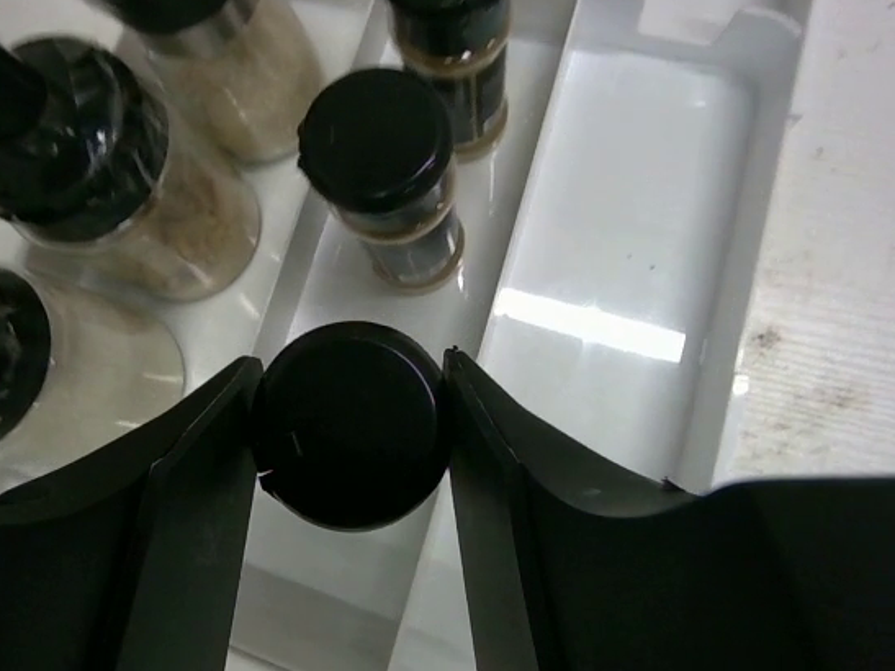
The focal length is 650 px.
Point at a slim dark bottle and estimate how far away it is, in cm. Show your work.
Location: (347, 424)
Opposite edges: (340, 322), (359, 531)
Size in pixels = √((359 - 340)² + (531 - 322)²) = 210 px
True size ≈ 3.9 cm
Depth = focal length · true size / size in pixels = 650 · 3.9 / 210 = 12.1 cm
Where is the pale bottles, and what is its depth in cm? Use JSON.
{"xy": [44, 133], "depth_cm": 17.1}
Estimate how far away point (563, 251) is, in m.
0.258
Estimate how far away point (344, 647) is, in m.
0.239
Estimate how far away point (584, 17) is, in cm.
25.8
